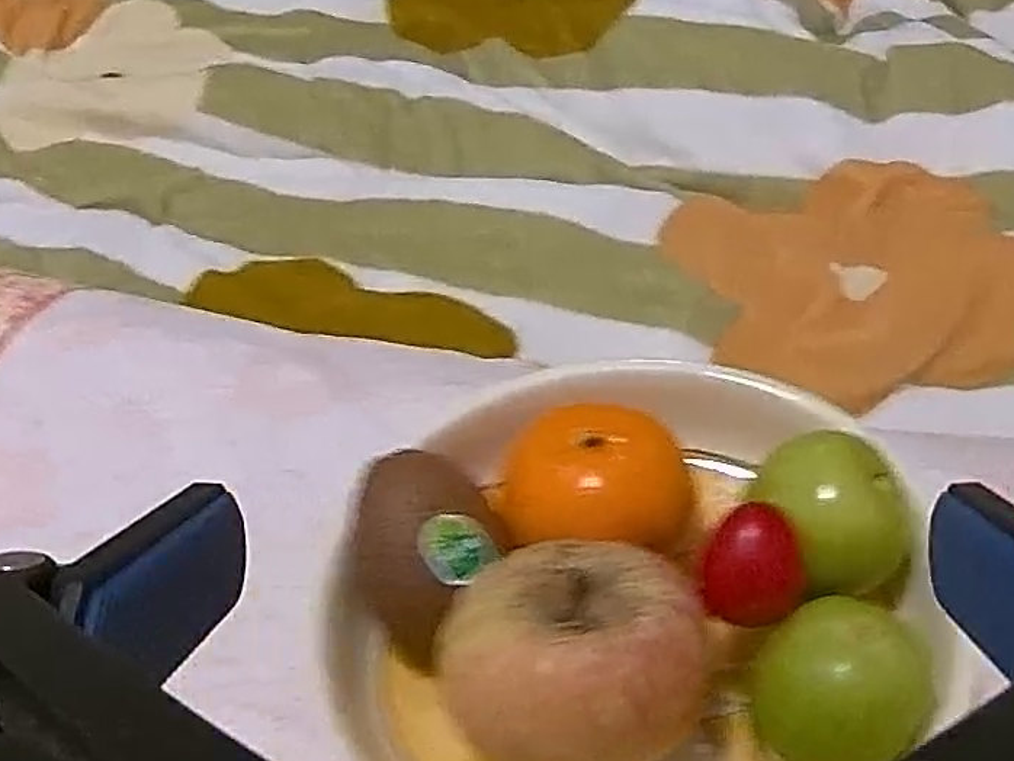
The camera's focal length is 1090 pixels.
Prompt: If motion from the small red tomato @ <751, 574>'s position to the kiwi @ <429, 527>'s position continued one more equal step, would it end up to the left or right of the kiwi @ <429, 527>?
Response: Left.

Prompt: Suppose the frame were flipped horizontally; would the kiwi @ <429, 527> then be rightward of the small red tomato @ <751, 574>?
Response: Yes.

